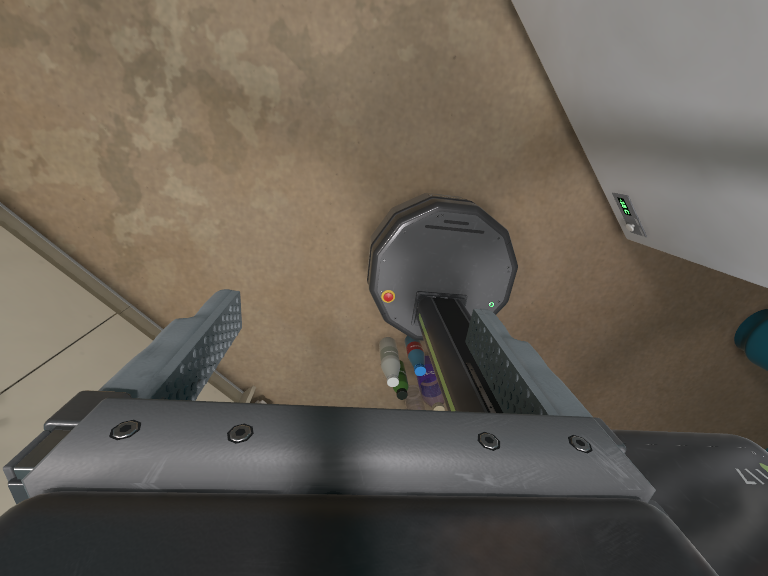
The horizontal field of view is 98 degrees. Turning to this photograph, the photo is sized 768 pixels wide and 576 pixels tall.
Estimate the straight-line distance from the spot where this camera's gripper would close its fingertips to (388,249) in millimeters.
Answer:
929

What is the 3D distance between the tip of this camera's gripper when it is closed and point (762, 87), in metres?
0.894

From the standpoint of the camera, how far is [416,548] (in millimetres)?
49

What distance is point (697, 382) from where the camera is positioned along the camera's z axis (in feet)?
5.746

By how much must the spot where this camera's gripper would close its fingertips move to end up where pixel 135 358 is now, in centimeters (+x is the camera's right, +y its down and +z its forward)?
(-6.3, 0.7, -6.3)

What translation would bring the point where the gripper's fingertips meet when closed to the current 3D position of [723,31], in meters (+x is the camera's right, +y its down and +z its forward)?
(0.614, -0.470, 0.426)

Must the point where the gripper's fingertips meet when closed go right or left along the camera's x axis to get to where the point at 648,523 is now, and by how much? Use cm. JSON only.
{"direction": "right", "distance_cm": 5.7}

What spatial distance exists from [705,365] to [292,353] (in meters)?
2.084

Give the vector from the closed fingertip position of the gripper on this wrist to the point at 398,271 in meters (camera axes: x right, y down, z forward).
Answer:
(0.061, -0.070, 0.950)

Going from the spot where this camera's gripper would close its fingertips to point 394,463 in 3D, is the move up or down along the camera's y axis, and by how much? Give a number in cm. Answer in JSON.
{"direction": "down", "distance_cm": 1.8}

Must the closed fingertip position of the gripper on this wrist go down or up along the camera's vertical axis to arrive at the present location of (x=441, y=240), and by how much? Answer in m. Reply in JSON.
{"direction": "up", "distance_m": 0.169}

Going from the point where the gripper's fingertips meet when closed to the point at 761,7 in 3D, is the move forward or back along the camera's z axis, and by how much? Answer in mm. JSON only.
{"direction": "forward", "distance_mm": 361}

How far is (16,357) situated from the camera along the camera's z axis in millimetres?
895

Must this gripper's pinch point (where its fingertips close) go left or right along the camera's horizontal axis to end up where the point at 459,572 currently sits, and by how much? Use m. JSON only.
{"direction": "right", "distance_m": 0.023}

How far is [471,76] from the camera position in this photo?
113.0 centimetres

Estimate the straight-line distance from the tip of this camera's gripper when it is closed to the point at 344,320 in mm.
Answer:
1320

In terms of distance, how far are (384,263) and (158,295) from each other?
0.971 meters

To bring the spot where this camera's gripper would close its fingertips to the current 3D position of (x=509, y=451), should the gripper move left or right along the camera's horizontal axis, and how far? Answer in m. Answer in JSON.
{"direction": "right", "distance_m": 0.038}

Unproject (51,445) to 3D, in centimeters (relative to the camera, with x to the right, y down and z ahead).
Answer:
(-6.9, 3.3, 6.9)

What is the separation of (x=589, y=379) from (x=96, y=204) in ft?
7.499
